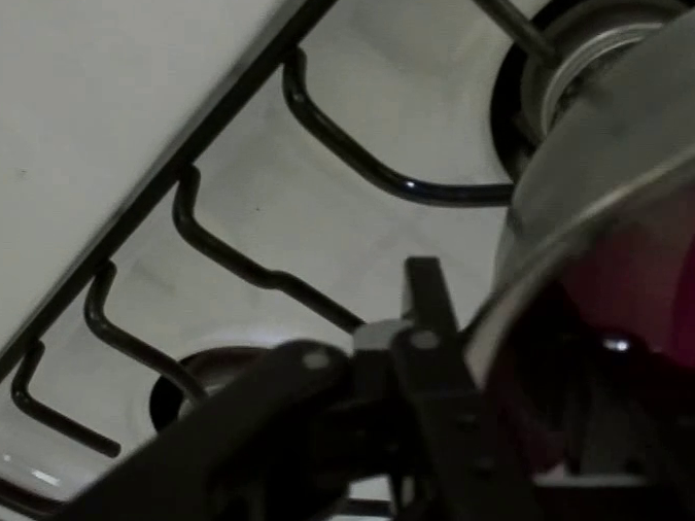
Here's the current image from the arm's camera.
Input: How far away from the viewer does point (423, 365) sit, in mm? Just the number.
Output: 121
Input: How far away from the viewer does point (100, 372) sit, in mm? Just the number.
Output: 340
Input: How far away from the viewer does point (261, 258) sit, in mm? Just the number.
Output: 301
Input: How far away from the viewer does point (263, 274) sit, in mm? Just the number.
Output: 255
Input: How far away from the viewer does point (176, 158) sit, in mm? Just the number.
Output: 263
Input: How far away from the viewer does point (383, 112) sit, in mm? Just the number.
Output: 265
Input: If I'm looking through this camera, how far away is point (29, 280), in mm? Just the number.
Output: 297
